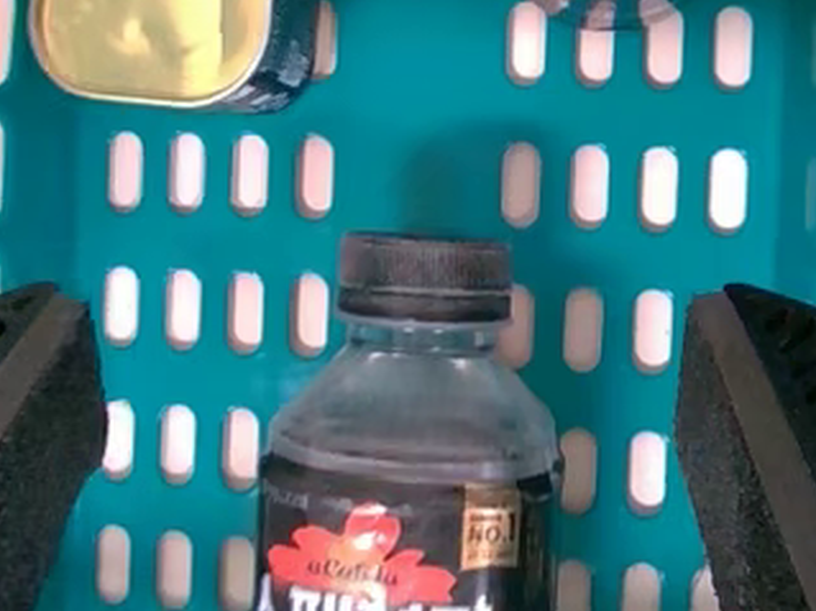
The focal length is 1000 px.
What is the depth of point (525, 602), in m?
0.206
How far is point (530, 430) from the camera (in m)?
0.214
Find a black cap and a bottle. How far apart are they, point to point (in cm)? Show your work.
Black cap: at (392, 274), depth: about 21.3 cm
Bottle: at (410, 474), depth: about 20.1 cm
Gap in the image plane: about 4.0 cm
Depth gap = 21.3 - 20.1 = 1.2 cm
Straight-line distance = sqrt(gap in the image plane^2 + depth gap^2) = sqrt(4.0^2 + 1.2^2) = 4.2 cm
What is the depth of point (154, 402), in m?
0.278
